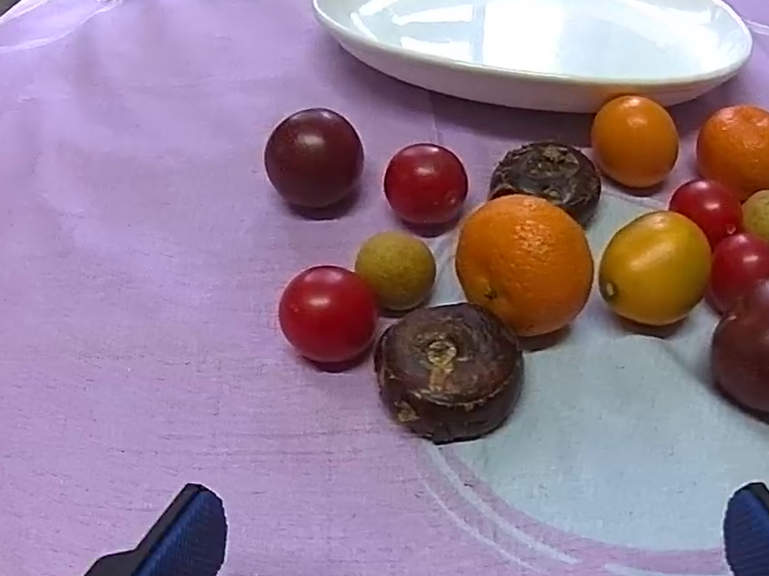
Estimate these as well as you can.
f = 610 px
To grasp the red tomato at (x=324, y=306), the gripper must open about 1 inch.
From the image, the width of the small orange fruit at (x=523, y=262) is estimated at 2 inches.
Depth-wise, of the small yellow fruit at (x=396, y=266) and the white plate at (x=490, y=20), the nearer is the small yellow fruit.
